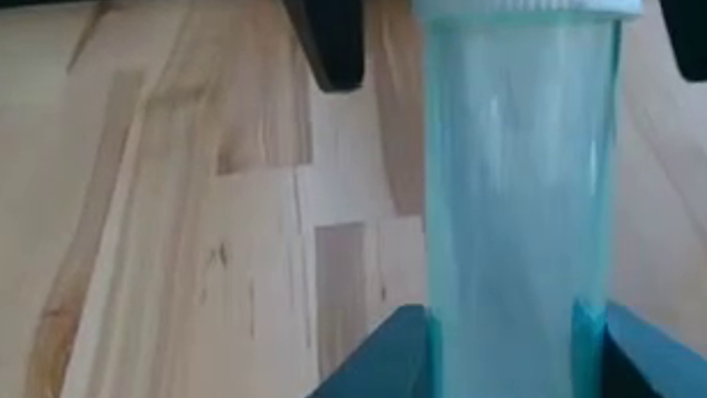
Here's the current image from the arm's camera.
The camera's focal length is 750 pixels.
What's the length of the vector from the pale green medicine bottle at (517, 182) to the surface at (31, 369) (centimetres)?
=> Around 24.0 centimetres.
Tell me if the pale green medicine bottle at (517, 182) is farther away than the surface at (100, 152).
=> No.
How far off is the surface at (81, 353) from whoever took this picture (centimetres)?
=> Roughly 27.9 centimetres.
In terms of distance from the camera, by what margin does the surface at (146, 88) exceed the surface at (31, 369) (centimetres)?
=> Around 12.7 centimetres, I think.
Of the surface at (332, 353) and the surface at (500, 325), which lies nearer to the camera?
=> Should be the surface at (500, 325).
What is the depth value of the surface at (652, 150) (centimetres)?
=> I'd say 32.6 centimetres.
Distance of the surface at (332, 353) relative to the surface at (146, 88) (centimetres)?
=> Just about 20.3 centimetres.
